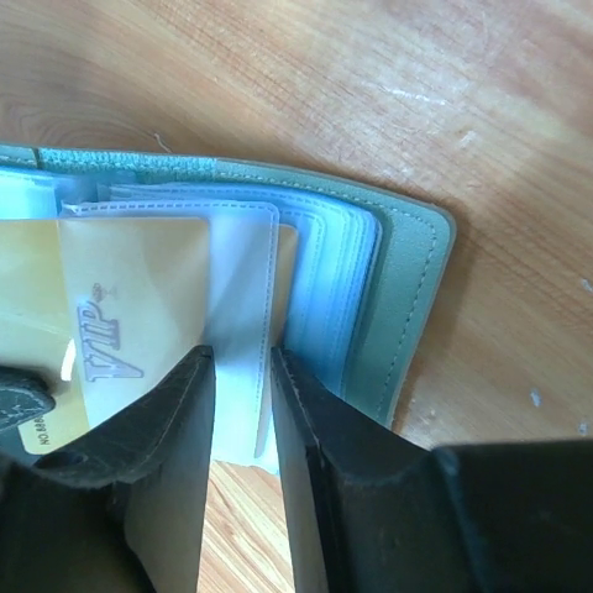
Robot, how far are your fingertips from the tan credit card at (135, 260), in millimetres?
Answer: 39 millimetres
